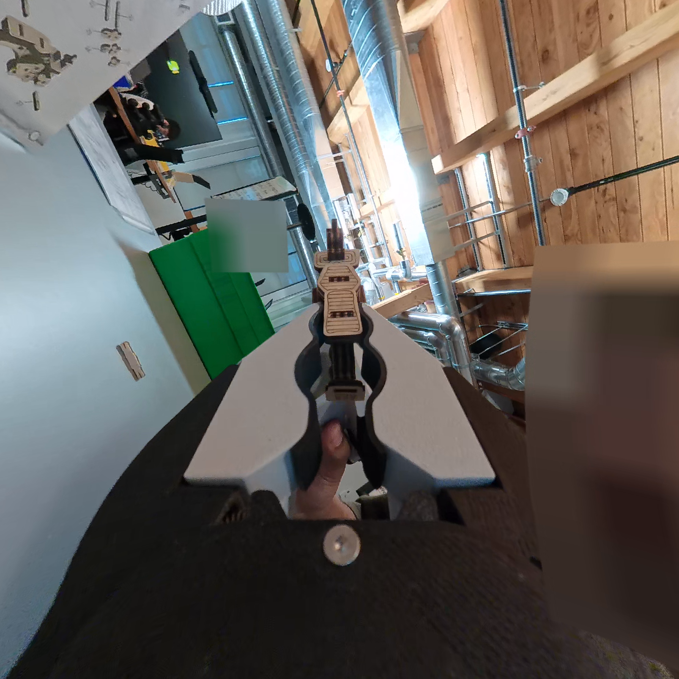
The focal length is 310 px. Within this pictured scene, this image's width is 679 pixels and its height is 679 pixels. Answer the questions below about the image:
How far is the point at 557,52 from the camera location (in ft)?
6.69

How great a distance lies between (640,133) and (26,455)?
2.94 meters

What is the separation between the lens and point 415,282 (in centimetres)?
392.4

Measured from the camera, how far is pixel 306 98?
423.7 cm

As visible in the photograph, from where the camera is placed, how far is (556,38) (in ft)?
6.61

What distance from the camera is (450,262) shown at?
3.50 metres

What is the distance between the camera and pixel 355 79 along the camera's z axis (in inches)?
155.85

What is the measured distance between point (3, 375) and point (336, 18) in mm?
5564

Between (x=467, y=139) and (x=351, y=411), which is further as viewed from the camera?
(x=467, y=139)

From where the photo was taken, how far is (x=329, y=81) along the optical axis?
4.46 meters

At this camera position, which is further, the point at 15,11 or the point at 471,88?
the point at 471,88

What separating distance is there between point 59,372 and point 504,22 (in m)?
2.72

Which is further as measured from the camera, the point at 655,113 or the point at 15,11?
the point at 655,113

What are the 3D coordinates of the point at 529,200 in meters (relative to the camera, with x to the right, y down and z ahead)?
(1.673, -1.213, 2.623)

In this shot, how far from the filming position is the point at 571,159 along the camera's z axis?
2.22 meters

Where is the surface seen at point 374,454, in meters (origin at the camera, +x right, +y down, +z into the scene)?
(0.009, 0.028, 0.074)

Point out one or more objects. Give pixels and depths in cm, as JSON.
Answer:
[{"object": "wooden model", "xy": [339, 307], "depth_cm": 12.5}]

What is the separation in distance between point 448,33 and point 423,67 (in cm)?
37.5
